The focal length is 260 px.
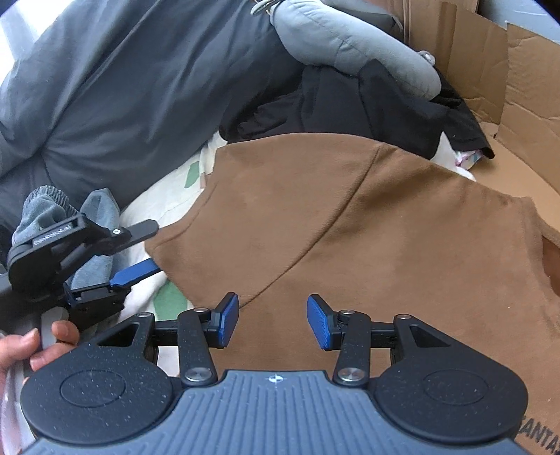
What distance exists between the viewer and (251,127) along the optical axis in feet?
1.09

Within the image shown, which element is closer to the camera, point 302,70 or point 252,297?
point 252,297

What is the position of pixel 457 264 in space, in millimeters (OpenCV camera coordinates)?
(166, 25, 197)

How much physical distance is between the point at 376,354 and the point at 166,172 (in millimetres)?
429

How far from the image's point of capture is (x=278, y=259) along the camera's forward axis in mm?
242

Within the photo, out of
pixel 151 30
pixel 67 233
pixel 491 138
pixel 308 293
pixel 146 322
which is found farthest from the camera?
pixel 491 138

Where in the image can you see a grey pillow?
(350, 39)

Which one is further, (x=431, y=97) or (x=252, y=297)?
(x=431, y=97)

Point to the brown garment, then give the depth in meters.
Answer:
[350,224], 0.237 meters

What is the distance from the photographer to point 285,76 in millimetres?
325

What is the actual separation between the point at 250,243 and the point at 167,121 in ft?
0.89

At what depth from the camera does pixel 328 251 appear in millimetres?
233

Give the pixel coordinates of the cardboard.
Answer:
[490, 81]

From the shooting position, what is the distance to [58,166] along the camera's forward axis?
13.04 inches

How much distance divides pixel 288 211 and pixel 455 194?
0.594 feet

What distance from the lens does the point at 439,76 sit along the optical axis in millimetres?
330

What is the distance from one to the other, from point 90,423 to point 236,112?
0.38 m

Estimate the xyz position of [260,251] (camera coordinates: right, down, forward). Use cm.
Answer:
(-1.6, 1.3, 25.4)

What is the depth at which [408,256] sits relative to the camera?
0.704 feet

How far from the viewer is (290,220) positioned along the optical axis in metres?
0.26

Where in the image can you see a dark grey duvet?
(123,88)
